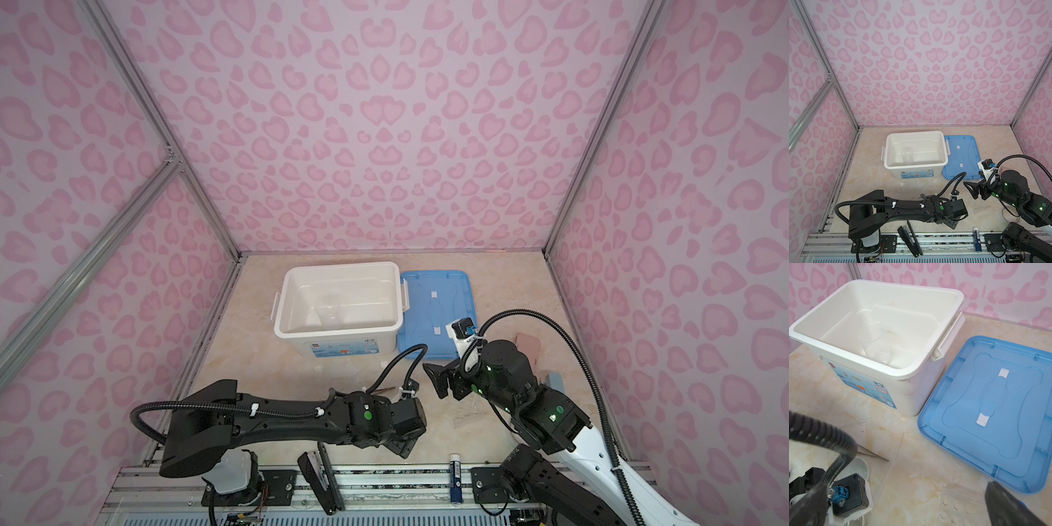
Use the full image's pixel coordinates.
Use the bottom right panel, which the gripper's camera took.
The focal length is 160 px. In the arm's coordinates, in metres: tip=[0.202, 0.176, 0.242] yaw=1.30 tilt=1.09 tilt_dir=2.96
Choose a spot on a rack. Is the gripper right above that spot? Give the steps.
Rack: pixel (958, 512)
Spot straight below the gripper: (928, 511)
Error right in the picture ≈ 0.051 m
Error up in the picture ≈ -0.001 m
Picture right, in the arm's axes = (cos(yaw), sin(yaw)) = (cos(1.30), sin(1.30)) = (0.267, 0.964)
Picture up, in the arm's axes = (-sin(yaw), cos(yaw)) = (-0.964, 0.267)
Move = error right × picture right + error up × picture up = 0.051 × (0.267, 0.964) + (-0.001) × (-0.964, 0.267) = (0.015, 0.049) m
Goal = tip + move = (0.202, 0.176) + (0.015, 0.049) = (0.217, 0.225) m
Length of the move = √(0.015² + 0.049²) = 0.051 m
Lined up (within 0.02 m)? 0.051 ≥ 0.02, so no
